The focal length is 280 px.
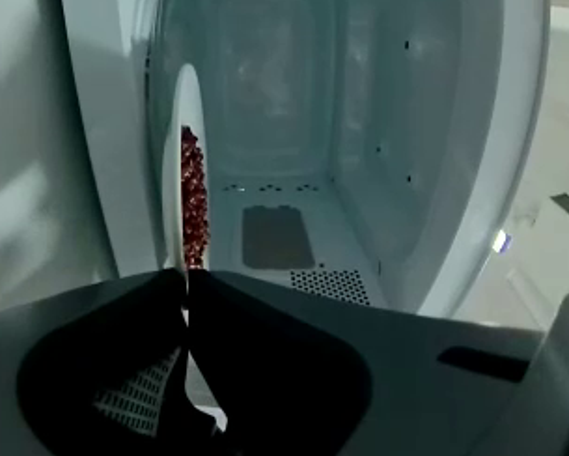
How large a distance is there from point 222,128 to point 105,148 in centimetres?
26.2

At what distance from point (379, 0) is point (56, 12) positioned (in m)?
0.27

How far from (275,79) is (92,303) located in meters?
0.34

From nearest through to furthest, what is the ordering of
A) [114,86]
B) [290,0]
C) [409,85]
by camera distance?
1. [114,86]
2. [409,85]
3. [290,0]

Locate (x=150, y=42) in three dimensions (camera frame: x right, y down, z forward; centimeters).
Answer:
(-6.4, -9.2, 10.9)

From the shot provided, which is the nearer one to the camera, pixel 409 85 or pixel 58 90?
pixel 58 90

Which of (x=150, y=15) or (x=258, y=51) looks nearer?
(x=150, y=15)

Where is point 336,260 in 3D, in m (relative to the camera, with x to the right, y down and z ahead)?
(0.051, 0.032, 0.298)

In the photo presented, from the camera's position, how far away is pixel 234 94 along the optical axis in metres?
0.33

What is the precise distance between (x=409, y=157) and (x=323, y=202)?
0.454ft

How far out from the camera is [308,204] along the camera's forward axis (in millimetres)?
364

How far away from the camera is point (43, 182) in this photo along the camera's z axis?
9.8cm

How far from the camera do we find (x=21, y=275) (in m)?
0.09

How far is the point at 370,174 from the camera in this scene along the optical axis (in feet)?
1.03

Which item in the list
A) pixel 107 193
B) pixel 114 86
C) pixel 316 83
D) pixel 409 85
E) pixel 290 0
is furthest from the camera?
pixel 316 83

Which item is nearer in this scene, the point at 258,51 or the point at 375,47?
the point at 375,47

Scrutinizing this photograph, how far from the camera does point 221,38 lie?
11.20 inches

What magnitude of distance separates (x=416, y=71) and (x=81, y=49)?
9.39 inches

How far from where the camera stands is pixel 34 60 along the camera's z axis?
0.07m

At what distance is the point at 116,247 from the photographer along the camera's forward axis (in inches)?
5.88

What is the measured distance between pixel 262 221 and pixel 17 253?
0.26m

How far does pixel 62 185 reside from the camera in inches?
4.44

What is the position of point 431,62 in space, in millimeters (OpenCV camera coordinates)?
(115, -108, 186)
